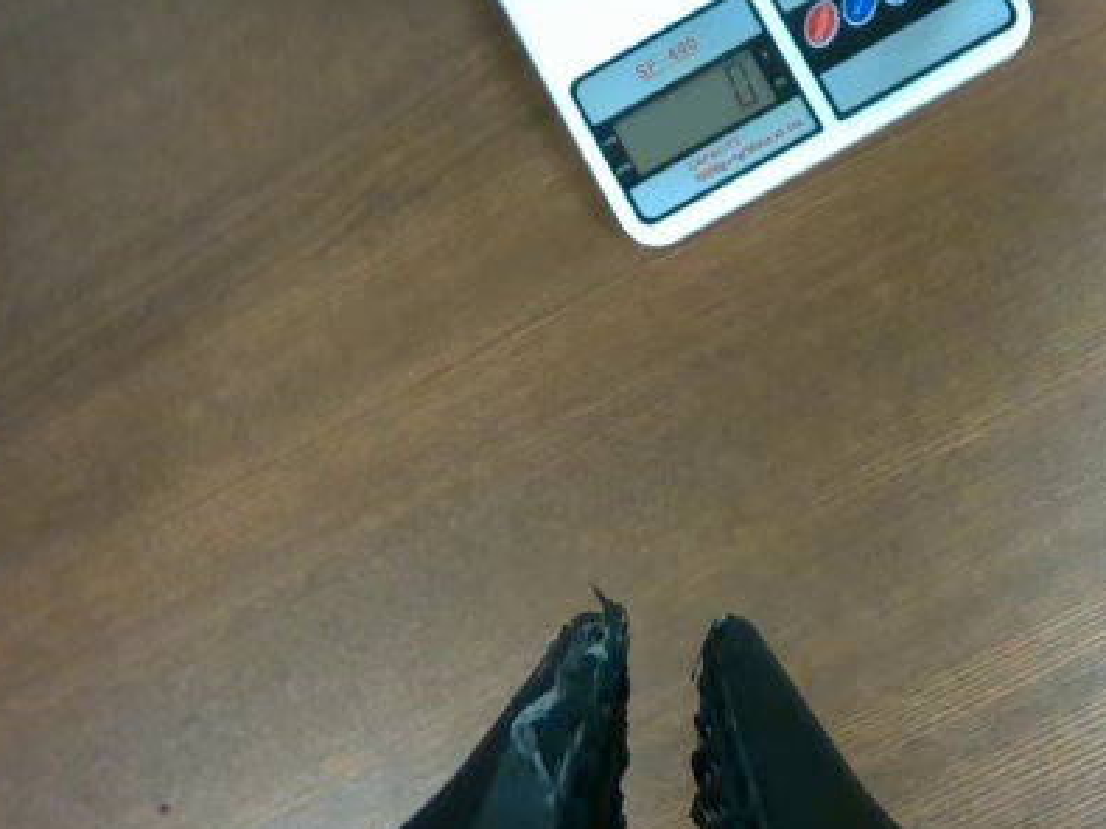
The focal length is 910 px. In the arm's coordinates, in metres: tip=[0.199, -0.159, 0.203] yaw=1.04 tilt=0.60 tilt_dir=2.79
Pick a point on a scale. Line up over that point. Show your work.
Scale: at (743, 35)
Going straight down, the gripper lands at: (755, 527)
Error right in the image ≈ -0.002 m
Error up in the image ≈ 0.162 m
Image right, in the arm's axes = (cos(yaw), sin(yaw)) = (cos(1.04), sin(1.04)) = (0.506, 0.862)
Image up, in the arm's axes = (-sin(yaw), cos(yaw)) = (-0.862, 0.506)
Move = error right * image right + error up * image up = -0.002 * (0.506, 0.862) + 0.162 * (-0.862, 0.506) = (-0.141, 0.080) m
New position = tip + move = (0.199, -0.159) + (-0.141, 0.080) = (0.058, -0.079) m
Length of the move = sqrt((-0.141)^2 + 0.080^2) = 0.162 m
Lined up already (within 0.02 m)? 0.162 >= 0.02, so no
